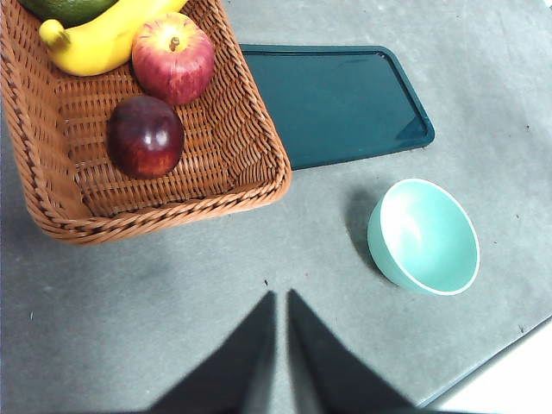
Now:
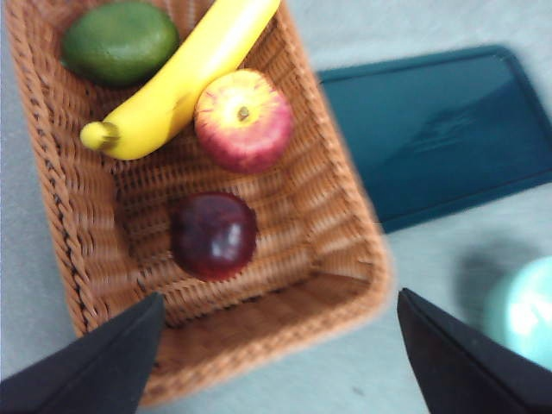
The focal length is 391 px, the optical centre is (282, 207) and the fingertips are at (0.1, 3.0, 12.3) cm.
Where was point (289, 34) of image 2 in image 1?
[214, 0]
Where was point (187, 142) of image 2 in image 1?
[125, 79]
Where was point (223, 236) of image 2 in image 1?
[155, 126]
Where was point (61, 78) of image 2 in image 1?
[16, 7]
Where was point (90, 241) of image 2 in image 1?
[37, 125]
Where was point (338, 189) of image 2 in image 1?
[253, 112]
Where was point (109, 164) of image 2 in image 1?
[53, 84]
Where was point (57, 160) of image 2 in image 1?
[13, 58]
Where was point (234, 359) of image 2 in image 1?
[163, 217]
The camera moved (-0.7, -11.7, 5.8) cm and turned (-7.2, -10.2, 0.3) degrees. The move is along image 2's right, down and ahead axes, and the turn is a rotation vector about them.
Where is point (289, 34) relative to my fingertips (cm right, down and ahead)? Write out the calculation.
In image 1: (214, 0)
Lens distortion: small
With the camera's turn undone = (214, 0) rotated by (7.2, 10.2, -0.3) degrees = (281, -64)
Parallax in y = -64 - 34 = -98 px
Pixels from centre = -64 - 207 = -271 px
Depth = (focal length * move down - pixels from centre * move ahead) / parallax = (391 * (-11.7) - (-271) * 5.8) / (-98) = (-4574.7 - (-1571.8)) / (-98) = -3002.9 / (-98) = 30.6 cm
Right of the camera = (x - centre x) * depth / focal length = (289 - 282) * 30.6 / 391 = 0.5 cm
Down from the camera = (y - centre y) * depth / focal length = (34 - 207) * 30.6 / 391 = -13.5 cm
Offset = (right, down, depth) - fingertips = (0.5, -13.5, 30.6) - (0.1, 3.0, 12.3) = (0.4, -16.5, 18.3) cm
Between the fingers? no
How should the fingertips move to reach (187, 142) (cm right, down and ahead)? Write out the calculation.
In image 1: (125, 79)
Lens distortion: small
With the camera's turn undone = (125, 79) rotated by (7.2, 10.2, -0.3) degrees = (195, 31)
Parallax in y = 31 - 142 = -111 px
Pixels from centre = 31 - 207 = -176 px
Depth = (focal length * move down - pixels from centre * move ahead) / parallax = (391 * (-11.7) - (-176) * 5.8) / (-111) = (-4574.7 - (-1020.8)) / (-111) = -3553.9 / (-111) = 32.0 cm
Right of the camera = (x - centre x) * depth / focal length = (187 - 282) * 32.0 / 391 = -7.8 cm
Down from the camera = (y - centre y) * depth / focal length = (142 - 207) * 32.0 / 391 = -5.3 cm
Offset = (right, down, depth) - fingertips = (-7.8, -5.3, 32.0) - (0.1, 3.0, 12.3) = (-7.9, -8.3, 19.7) cm
Between the fingers? no
